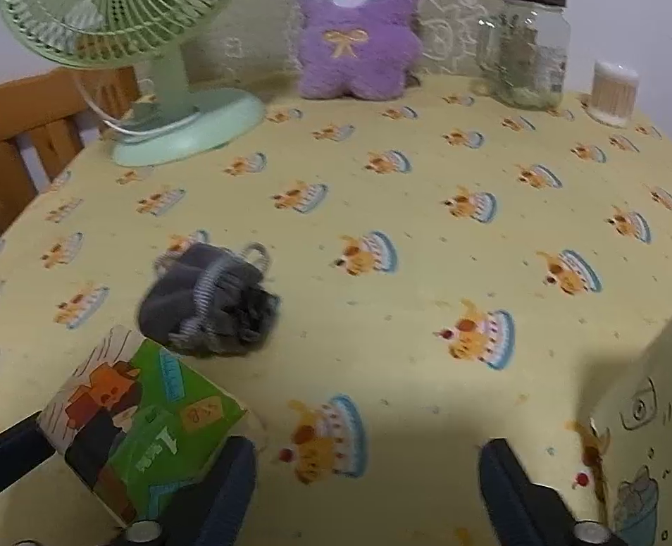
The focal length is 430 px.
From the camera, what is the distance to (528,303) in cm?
20.7

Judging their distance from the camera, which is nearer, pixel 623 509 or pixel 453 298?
pixel 623 509

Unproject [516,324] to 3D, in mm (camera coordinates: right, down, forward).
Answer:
(87, 23, 197)

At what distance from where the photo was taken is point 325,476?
149 mm

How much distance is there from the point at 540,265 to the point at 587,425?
103mm

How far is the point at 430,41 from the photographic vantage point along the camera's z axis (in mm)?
502

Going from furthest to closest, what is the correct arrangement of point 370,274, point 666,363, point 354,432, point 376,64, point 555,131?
1. point 376,64
2. point 555,131
3. point 370,274
4. point 354,432
5. point 666,363

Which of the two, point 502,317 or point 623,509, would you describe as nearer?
point 623,509

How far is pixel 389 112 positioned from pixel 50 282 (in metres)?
0.34

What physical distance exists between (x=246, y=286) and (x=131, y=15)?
258 mm

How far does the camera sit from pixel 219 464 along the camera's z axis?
0.322 ft

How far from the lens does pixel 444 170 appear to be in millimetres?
316

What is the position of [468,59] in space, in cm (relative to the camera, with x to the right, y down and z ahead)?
(16.8, -29.0, 51.0)

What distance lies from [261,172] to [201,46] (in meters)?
0.34

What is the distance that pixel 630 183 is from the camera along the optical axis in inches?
11.76

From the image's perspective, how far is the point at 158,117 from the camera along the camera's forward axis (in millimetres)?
414

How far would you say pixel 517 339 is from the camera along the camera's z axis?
189mm

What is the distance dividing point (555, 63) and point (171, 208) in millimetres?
404

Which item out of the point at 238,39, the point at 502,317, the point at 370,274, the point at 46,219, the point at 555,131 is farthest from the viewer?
the point at 238,39

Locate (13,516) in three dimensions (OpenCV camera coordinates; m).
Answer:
(-0.154, 0.104, 0.136)

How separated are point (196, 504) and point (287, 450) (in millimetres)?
80

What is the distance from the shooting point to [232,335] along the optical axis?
0.600 ft

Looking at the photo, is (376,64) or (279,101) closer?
(376,64)
